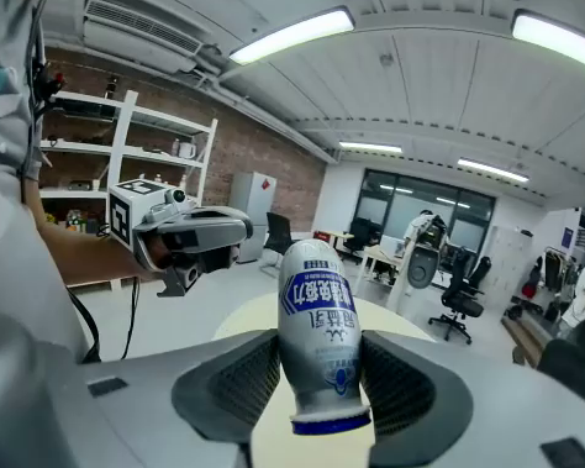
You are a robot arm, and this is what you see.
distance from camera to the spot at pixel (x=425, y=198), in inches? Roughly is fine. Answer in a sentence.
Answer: In this image, the depth of the spot at pixel (x=425, y=198) is roughly 162 in.
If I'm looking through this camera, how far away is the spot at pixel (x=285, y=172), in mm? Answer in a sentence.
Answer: From the lens, the spot at pixel (x=285, y=172) is about 4247 mm away.
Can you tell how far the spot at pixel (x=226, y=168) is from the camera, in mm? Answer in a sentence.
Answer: The distance from the camera to the spot at pixel (x=226, y=168) is 3097 mm.
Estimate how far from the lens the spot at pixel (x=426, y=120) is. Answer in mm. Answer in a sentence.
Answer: Relative to the camera, the spot at pixel (x=426, y=120) sits at a depth of 2141 mm.
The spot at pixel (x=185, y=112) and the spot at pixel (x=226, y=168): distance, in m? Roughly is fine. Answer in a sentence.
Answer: The spot at pixel (x=185, y=112) and the spot at pixel (x=226, y=168) sit about 1.09 m from each other.
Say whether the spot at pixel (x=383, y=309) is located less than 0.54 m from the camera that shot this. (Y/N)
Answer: N
